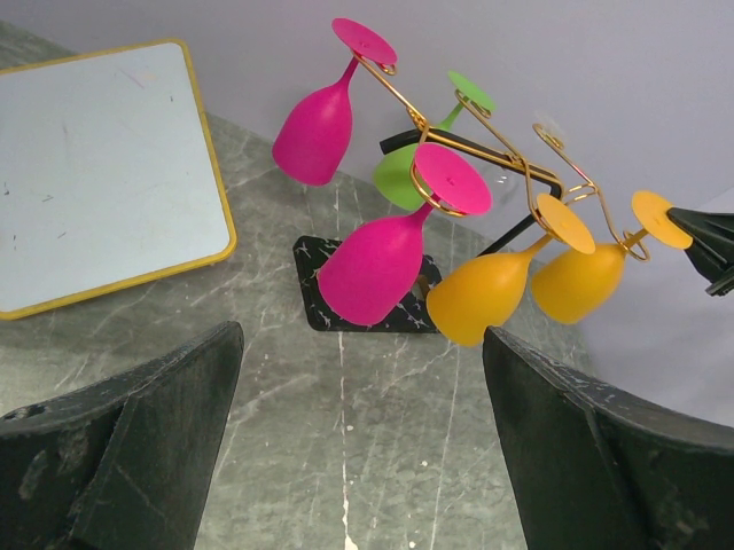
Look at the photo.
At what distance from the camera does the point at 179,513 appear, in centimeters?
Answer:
10.6 centimeters
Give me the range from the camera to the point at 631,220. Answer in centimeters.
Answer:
91.8 centimeters
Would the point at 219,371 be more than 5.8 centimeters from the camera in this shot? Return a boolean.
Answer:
true
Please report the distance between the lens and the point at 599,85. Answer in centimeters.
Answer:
67.0 centimeters
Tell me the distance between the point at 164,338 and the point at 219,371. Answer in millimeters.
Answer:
369 millimeters
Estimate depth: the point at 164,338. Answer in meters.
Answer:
0.462 meters
